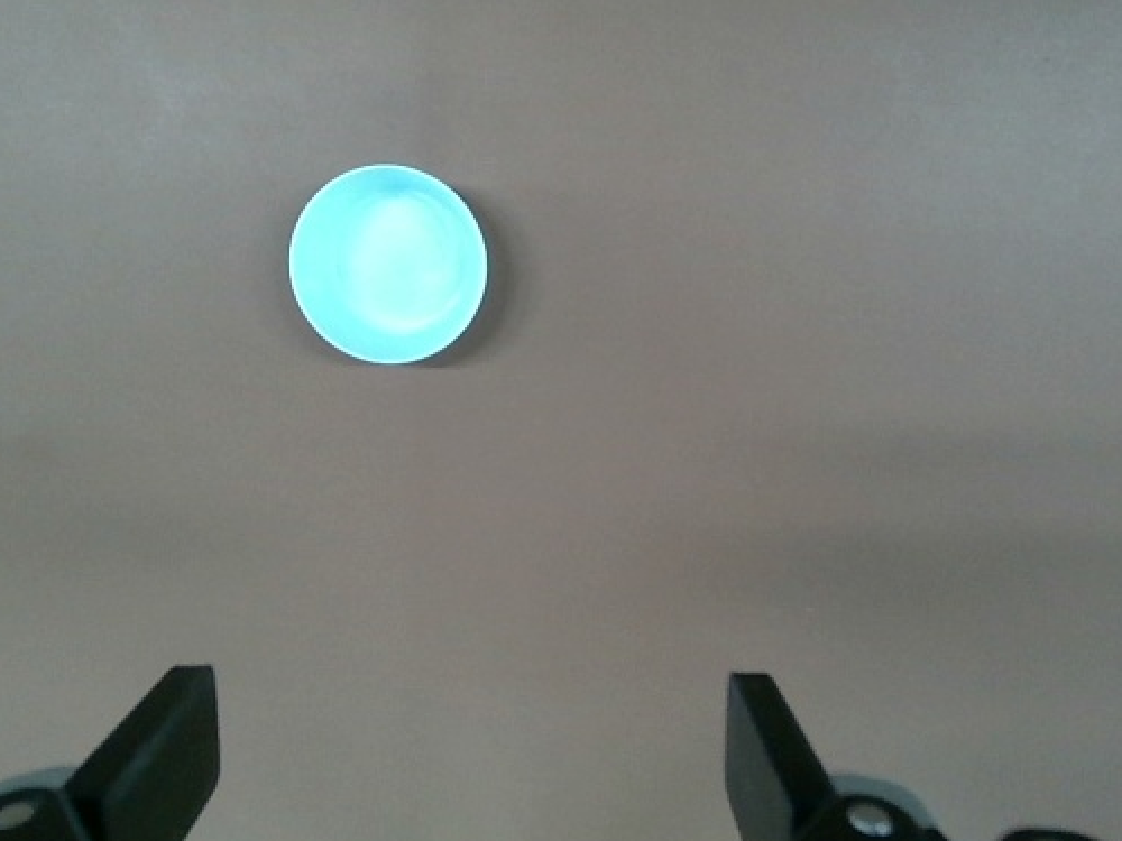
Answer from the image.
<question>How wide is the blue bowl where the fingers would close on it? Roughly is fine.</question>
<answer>12cm</answer>
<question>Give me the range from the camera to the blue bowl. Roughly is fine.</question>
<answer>56cm</answer>
